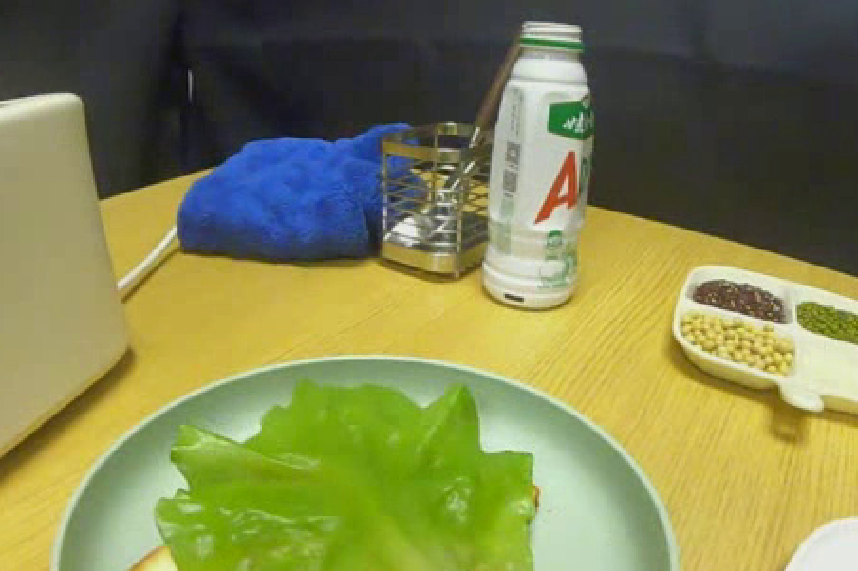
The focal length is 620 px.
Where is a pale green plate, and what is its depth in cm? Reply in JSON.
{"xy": [604, 539], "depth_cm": 21.3}
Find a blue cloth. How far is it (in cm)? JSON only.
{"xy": [283, 207], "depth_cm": 46.5}
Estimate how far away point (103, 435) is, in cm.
28.0
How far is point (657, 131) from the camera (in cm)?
54.4
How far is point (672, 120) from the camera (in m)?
0.529
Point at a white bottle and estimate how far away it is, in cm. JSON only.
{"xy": [543, 107], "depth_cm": 34.0}
